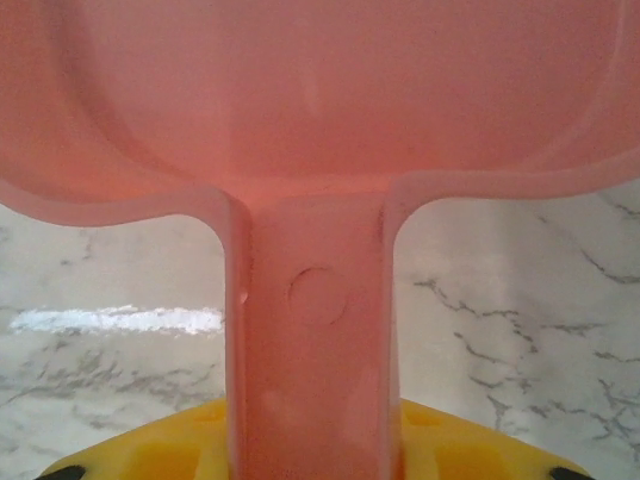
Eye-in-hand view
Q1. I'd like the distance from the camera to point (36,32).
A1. approx. 9.4cm

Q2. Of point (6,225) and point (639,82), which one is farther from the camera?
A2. point (6,225)

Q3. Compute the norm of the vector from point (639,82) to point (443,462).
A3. approx. 7.6cm

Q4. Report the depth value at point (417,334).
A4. approx. 12.0cm

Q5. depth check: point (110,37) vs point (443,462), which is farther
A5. point (110,37)

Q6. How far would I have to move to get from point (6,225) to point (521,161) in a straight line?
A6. approx. 12.0cm

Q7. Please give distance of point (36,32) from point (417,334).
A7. approx. 10.9cm

